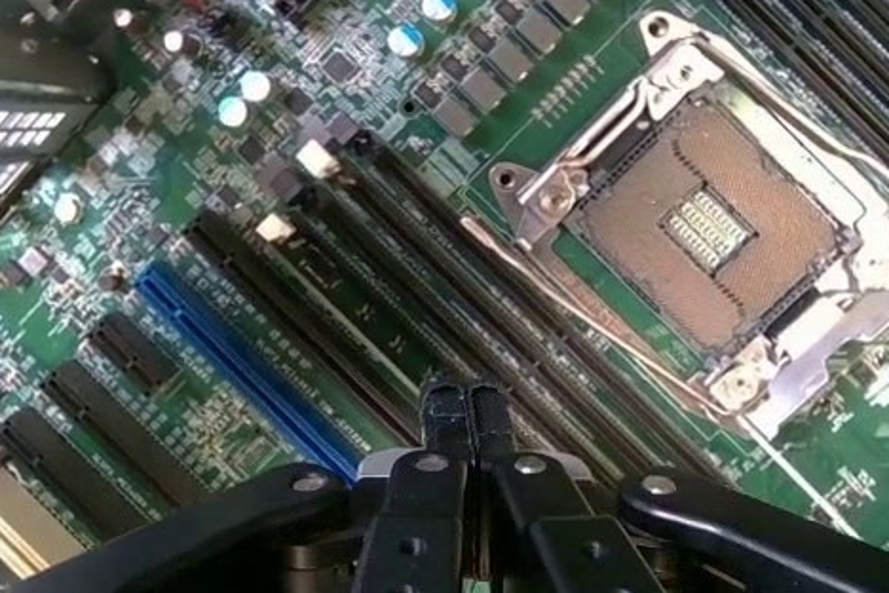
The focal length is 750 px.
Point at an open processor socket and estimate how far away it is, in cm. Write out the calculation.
Position in the image: (713, 225)
Endpoints: (601, 110), (839, 348)
Span in pixels = sqrt((839 - 601)**2 + (348 - 110)**2) = 337 px
True span ~ 8.5 cm
Depth = focal length * true span / span in pixels = 750 * 8.5 / 337 = 18.9 cm
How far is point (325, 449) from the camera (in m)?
0.202
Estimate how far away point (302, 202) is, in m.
0.194
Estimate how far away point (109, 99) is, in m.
0.211
